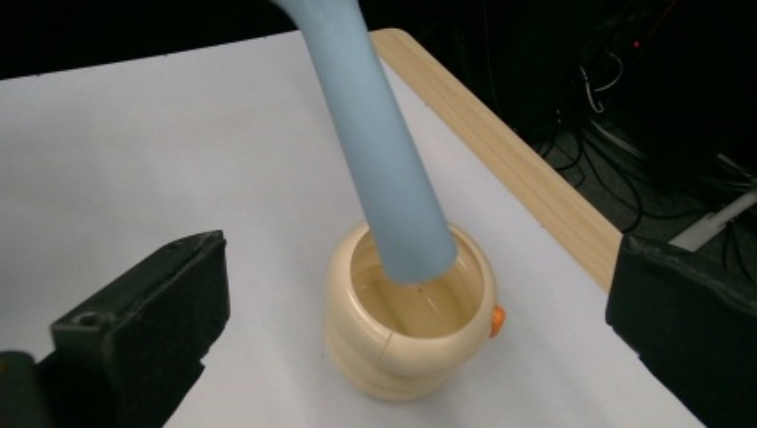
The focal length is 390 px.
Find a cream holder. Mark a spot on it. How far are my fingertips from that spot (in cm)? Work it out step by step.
Where the fingertips would meet: at (408, 236), depth ≈ 11.2 cm
Cream holder: at (388, 352), depth ≈ 20.0 cm
Forward = object depth - fingertip depth = 20.0 - 11.2 = 8.8 cm
Right of the fingertips ≈ -0.4 cm
Down from the fingertips ≈ 6.5 cm
Distance = sqrt(forward^2 + right^2 + down^2) = sqrt(8.8^2 + (-0.4)^2 + 6.5^2) = 10.9 cm
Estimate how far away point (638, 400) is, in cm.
29.3
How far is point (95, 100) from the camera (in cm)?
40.5
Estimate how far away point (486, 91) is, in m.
1.46
